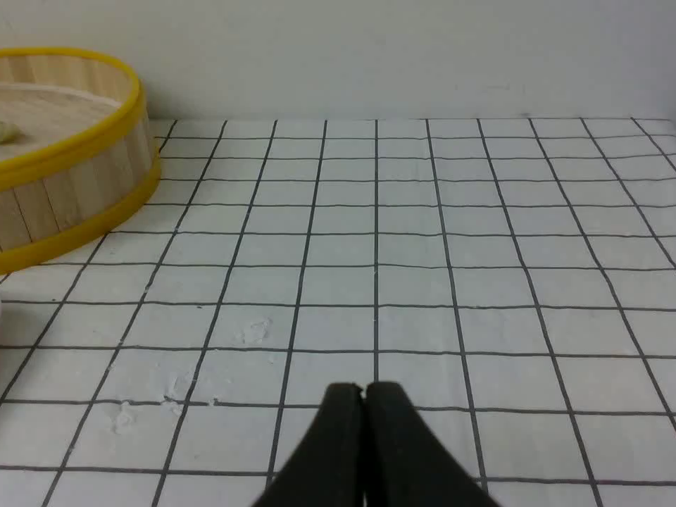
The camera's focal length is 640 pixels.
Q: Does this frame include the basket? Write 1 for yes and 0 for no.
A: 1
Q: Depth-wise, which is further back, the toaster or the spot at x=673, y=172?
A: not in view
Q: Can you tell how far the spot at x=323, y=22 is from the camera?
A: approximately 21.3 inches
